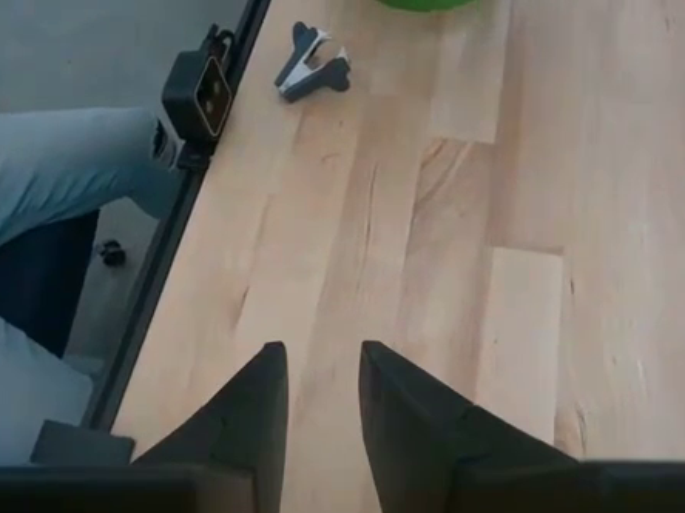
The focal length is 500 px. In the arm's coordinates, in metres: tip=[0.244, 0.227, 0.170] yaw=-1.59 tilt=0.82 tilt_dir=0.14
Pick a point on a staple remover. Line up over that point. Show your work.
Staple remover: at (312, 63)
Where the gripper would land: (355, 455)
Error right in the picture ≈ -0.013 m
Error up in the picture ≈ 0.275 m
Picture right, in the arm's axes = (cos(yaw), sin(yaw)) = (cos(-1.59), sin(-1.59)) = (-0.019, -1.000)
Picture up, in the arm's axes = (-sin(yaw), cos(yaw)) = (1.000, -0.019)
Move = error right × picture right + error up × picture up = -0.013 × (-0.019, -1.000) + 0.275 × (1.000, -0.019) = (0.275, 0.008) m
Target = tip + move = (0.244, 0.227) + (0.275, 0.008) = (0.519, 0.235) m
Length of the move = √(0.275² + 0.008²) = 0.275 m
Already lined up (within 0.02 m)? 0.275 ≥ 0.02, so no
